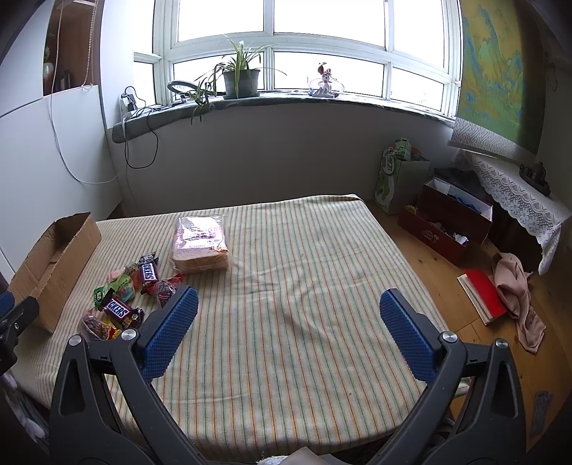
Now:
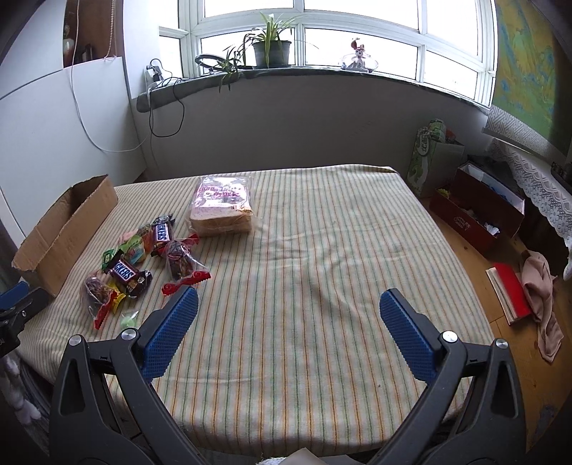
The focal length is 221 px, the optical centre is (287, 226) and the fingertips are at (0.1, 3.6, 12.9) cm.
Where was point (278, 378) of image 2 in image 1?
[263, 393]
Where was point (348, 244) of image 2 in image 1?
[315, 275]
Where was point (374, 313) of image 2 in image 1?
[341, 334]
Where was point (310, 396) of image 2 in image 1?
[292, 406]
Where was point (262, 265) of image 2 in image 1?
[241, 299]
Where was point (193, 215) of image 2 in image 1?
[175, 256]
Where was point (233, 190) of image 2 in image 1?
[210, 230]
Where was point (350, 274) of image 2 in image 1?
[317, 302]
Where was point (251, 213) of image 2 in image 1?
[227, 252]
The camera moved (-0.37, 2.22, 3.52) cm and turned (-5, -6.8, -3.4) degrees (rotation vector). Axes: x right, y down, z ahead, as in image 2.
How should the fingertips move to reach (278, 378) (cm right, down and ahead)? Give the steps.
In image 1: (263, 393)
Lens distortion: too large to triangulate
Depth ≈ 14.8 cm
Right of the camera ≈ -0.7 cm
Down from the camera ≈ 12.3 cm
From the fingertips = (right, down, depth) - fingertips = (-0.7, 12.3, 14.8) - (0.1, 3.6, 12.9) = (-0.8, 8.7, 1.9) cm
Between the fingers? no
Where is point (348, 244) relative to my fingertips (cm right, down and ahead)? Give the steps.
In image 1: (315, 275)
Lens distortion: too large to triangulate
Depth ≈ 26.2 cm
Right of the camera ≈ 7.5 cm
Down from the camera ≈ 2.2 cm
From the fingertips = (right, down, depth) - fingertips = (7.5, 2.2, 26.2) - (0.1, 3.6, 12.9) = (7.4, -1.4, 13.3) cm
Between the fingers? no
